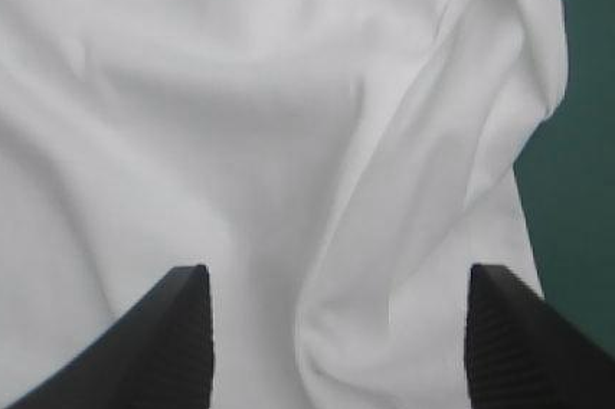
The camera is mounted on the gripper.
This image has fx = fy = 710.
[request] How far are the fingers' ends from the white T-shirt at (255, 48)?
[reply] 16.3 centimetres
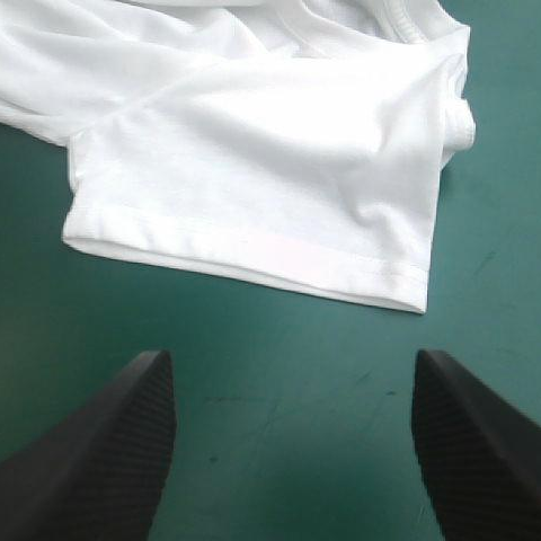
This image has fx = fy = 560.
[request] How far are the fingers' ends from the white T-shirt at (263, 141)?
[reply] 19.5 centimetres
